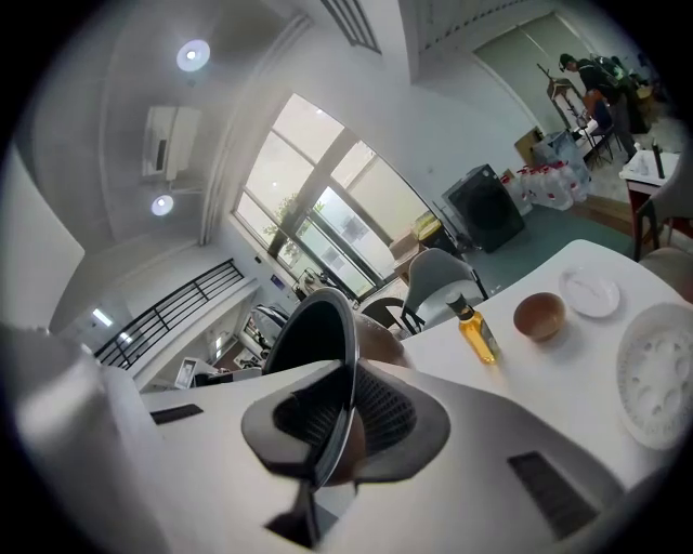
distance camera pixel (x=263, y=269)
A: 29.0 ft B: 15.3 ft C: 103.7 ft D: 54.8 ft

B

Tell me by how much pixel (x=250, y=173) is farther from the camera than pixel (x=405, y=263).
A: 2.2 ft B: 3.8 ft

B

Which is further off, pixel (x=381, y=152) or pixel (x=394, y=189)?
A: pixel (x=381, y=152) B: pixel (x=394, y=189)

B

